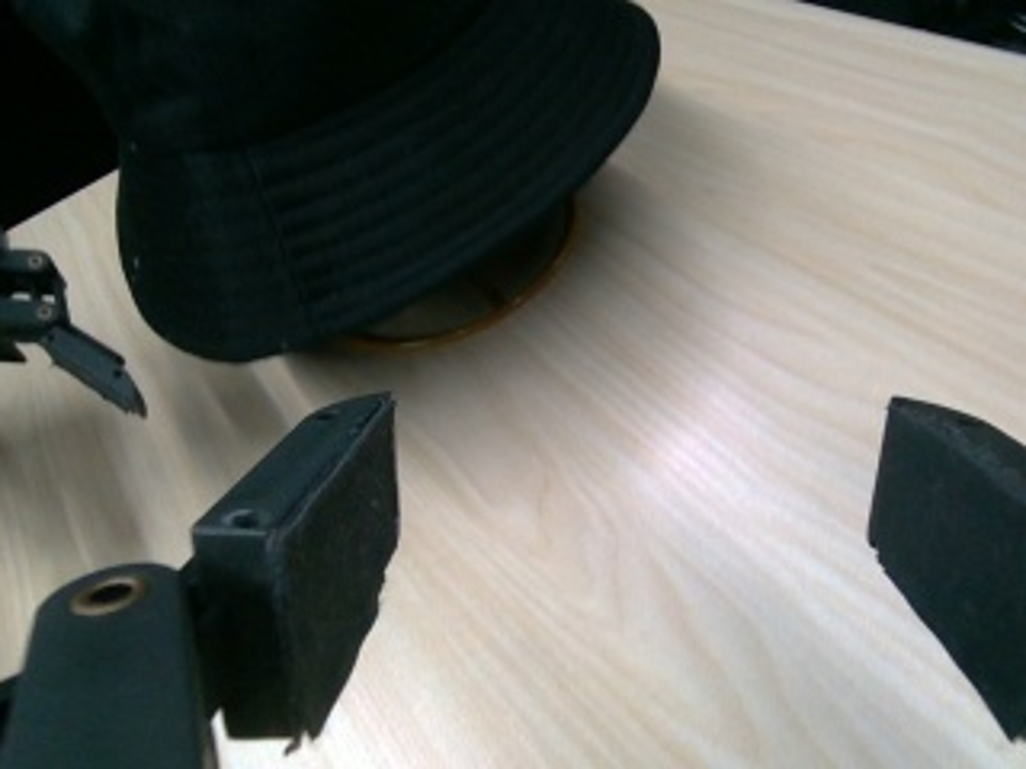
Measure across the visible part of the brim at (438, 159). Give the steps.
Actual size ≈ 22.0 cm
Edges: (128, 281), (657, 74)
Apparent size = √((657 − 128)² + (281 − 74)²) = 568 px
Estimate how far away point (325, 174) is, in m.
0.23
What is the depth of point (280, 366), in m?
0.36
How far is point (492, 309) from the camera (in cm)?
34.4
